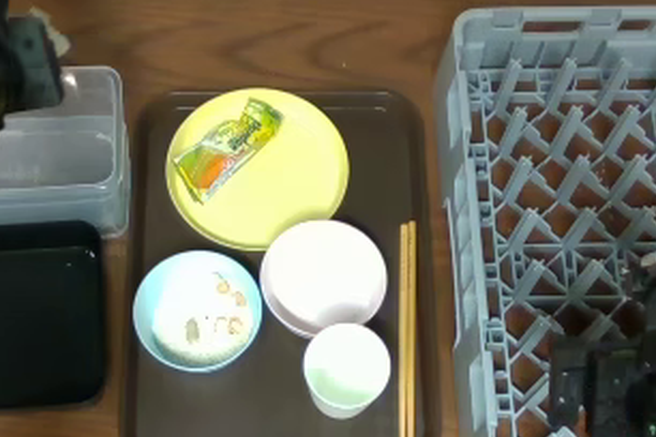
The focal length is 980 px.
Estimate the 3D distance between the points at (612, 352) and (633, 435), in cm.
6.4
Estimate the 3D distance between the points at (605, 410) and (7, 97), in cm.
47.0
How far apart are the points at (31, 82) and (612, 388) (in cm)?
47.3
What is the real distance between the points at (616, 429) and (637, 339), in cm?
6.3
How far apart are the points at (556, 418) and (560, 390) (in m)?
0.03
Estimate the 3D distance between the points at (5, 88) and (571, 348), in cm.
43.3
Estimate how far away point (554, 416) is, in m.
0.69
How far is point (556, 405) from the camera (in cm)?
68.6
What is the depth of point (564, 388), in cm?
67.4
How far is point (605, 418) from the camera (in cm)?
66.1
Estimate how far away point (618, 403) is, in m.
0.66
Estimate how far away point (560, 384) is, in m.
0.67
